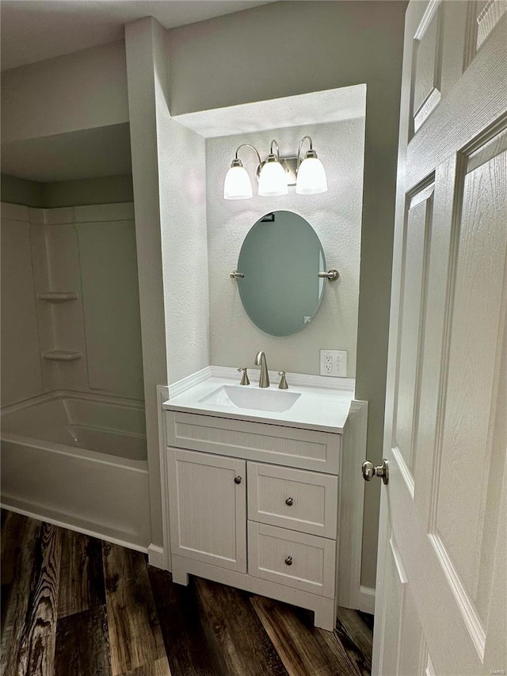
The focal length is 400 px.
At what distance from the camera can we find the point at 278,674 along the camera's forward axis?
58.5 inches

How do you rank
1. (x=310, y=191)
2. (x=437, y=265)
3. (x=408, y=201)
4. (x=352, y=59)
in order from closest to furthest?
1. (x=437, y=265)
2. (x=408, y=201)
3. (x=352, y=59)
4. (x=310, y=191)

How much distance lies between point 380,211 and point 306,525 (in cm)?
128

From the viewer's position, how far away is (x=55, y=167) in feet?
8.50

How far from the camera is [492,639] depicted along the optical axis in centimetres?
43

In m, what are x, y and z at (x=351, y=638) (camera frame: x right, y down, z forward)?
(0.39, 1.21, 1.62)

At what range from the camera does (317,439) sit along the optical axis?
5.21ft

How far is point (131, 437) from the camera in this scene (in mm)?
2965

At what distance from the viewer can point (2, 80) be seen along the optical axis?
6.85 feet

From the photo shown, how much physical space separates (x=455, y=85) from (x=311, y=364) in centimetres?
160

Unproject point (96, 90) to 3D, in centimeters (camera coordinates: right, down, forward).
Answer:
(-74, -116, 188)

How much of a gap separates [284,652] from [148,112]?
89.3 inches

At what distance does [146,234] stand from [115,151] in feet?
2.62

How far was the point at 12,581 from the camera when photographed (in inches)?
76.7

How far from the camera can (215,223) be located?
220 centimetres

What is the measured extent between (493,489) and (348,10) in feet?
5.61

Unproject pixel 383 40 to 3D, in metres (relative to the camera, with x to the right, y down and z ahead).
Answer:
(0.47, -1.07, 1.45)

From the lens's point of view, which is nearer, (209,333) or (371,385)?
(371,385)

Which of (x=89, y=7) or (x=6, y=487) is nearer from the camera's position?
(x=89, y=7)

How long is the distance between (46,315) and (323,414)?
2.47m

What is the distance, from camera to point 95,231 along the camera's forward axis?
2914 millimetres

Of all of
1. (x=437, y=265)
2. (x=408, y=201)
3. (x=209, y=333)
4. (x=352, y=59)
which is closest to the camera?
(x=437, y=265)
